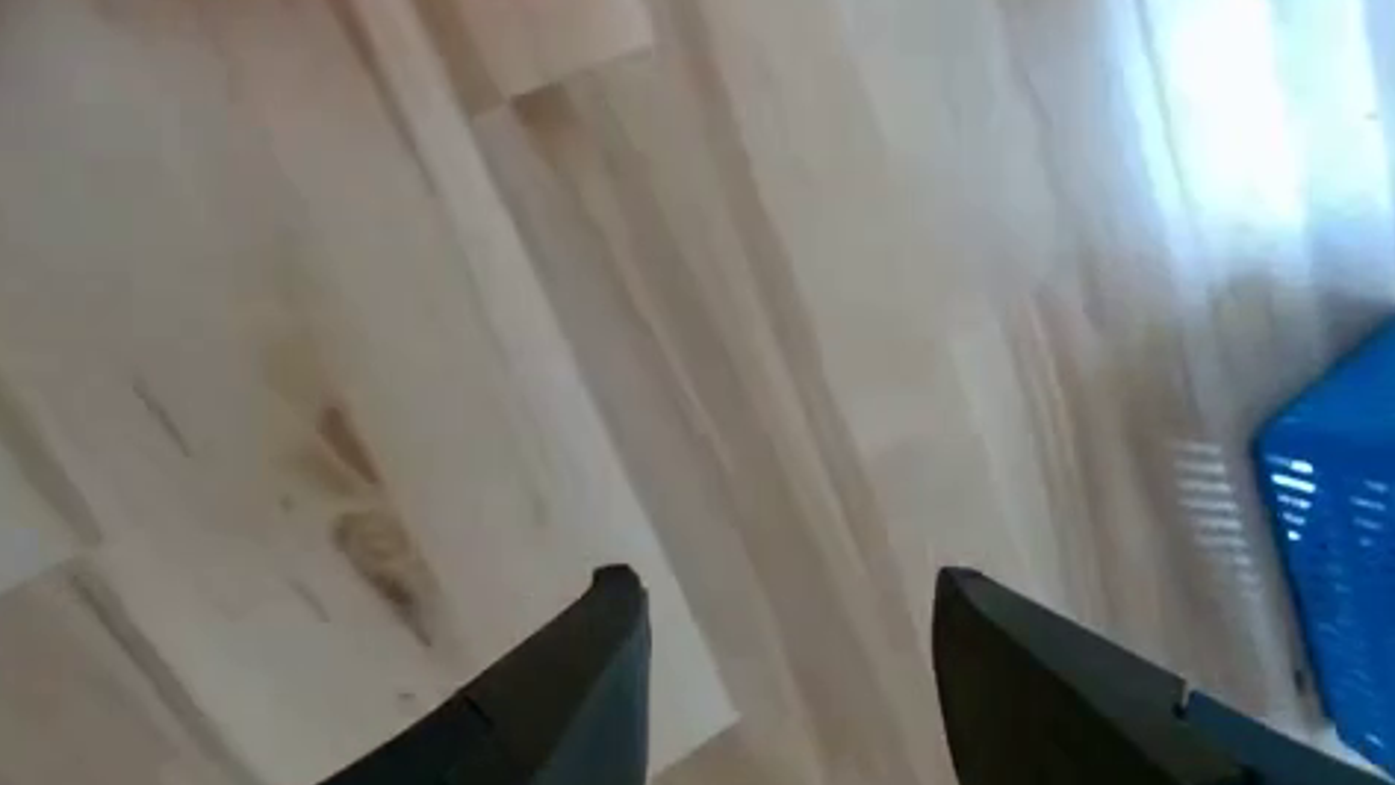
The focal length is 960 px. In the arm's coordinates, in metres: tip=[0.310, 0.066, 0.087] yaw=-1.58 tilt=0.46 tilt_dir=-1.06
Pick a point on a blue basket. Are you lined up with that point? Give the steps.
Blue basket: at (1390, 473)
Going straight down, the gripper lands at: (581, 474)
Offset right in the picture ≈ 0.203 m
Offset up in the picture ≈ -0.006 m
Picture right, in the arm's axes = (cos(yaw), sin(yaw)) = (cos(-1.58), sin(-1.58)) = (-0.009, -1.000)
Picture up, in the arm's axes = (-sin(yaw), cos(yaw)) = (1.000, -0.009)
Move = offset right × picture right + offset up × picture up = 0.203 × (-0.009, -1.000) + (-0.006) × (1.000, -0.009) = (-0.008, -0.203) m
Goal = tip + move = (0.310, 0.066) + (-0.008, -0.203) = (0.302, -0.137) m
Distance to move = √((-0.008)² + (-0.203)²) = 0.203 m
Lined up (within 0.02 m)? 0.203 ≥ 0.02, so no
